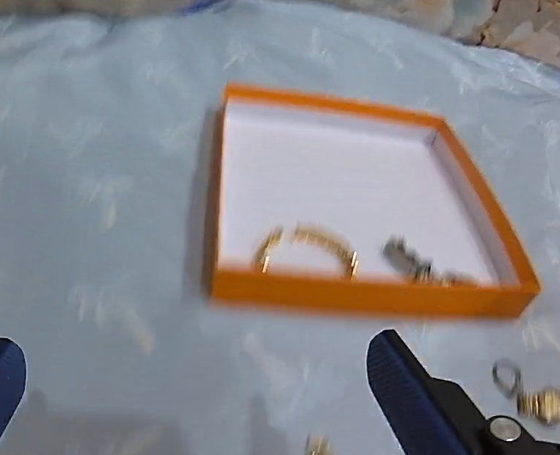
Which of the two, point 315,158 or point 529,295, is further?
point 315,158

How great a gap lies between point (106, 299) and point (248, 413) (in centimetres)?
9.6

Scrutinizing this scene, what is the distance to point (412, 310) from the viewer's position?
0.252m

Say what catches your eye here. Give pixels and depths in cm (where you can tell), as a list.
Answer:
- orange box (369,300): 24.3 cm
- gold bracelet (307,247)

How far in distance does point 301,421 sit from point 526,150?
40.4 centimetres

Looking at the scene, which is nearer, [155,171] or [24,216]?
[24,216]

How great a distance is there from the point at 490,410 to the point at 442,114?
12.64 inches

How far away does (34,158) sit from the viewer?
29.8 cm

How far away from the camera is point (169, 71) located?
0.403 metres

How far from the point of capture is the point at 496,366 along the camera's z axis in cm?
24.2

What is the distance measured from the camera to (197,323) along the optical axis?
227 millimetres

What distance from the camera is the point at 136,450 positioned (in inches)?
6.63

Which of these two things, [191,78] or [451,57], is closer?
[191,78]

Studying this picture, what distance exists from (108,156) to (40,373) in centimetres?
18.1

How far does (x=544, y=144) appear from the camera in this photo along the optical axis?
0.456m

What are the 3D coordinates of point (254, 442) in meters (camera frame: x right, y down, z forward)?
(-0.008, 0.095, 0.184)

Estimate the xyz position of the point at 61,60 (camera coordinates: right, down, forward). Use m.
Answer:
(-0.203, -0.160, 0.372)

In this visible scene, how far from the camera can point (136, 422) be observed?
0.178 meters
